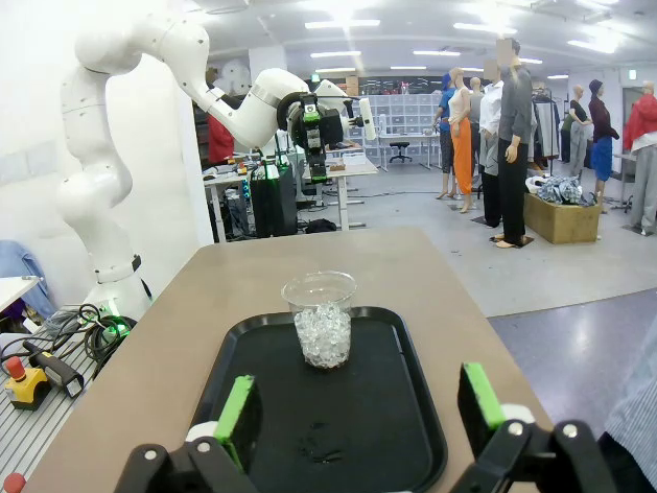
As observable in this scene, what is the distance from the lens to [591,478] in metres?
0.065

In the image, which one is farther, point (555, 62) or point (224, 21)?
point (555, 62)

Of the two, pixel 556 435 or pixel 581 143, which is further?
pixel 581 143

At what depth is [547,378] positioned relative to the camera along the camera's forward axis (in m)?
1.606

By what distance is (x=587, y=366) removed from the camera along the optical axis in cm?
160.9

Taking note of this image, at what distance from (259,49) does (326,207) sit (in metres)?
2.883

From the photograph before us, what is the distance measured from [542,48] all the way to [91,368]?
7.146m

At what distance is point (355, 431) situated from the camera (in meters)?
0.348

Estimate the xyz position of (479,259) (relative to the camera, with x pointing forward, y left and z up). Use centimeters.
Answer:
(304.8, -127.9, -10.4)

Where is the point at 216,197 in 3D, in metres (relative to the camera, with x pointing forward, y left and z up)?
(3.049, 0.923, 0.406)

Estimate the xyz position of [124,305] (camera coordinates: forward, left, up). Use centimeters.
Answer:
(80.8, 48.3, -13.7)

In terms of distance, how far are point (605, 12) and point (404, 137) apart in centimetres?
379.0

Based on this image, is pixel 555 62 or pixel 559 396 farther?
pixel 555 62

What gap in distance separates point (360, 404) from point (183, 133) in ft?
5.674

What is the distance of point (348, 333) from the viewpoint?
1.474ft

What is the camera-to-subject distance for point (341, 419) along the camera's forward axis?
36.8 cm

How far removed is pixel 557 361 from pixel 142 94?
251.6cm

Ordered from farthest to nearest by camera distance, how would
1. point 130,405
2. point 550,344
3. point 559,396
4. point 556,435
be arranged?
1. point 550,344
2. point 559,396
3. point 130,405
4. point 556,435

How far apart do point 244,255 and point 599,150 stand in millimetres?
4672

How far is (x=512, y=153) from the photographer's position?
2.804 meters

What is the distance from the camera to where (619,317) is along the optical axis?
191.7cm

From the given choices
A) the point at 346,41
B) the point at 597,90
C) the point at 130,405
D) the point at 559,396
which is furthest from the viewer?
the point at 346,41

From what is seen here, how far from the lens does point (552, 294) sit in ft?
7.697
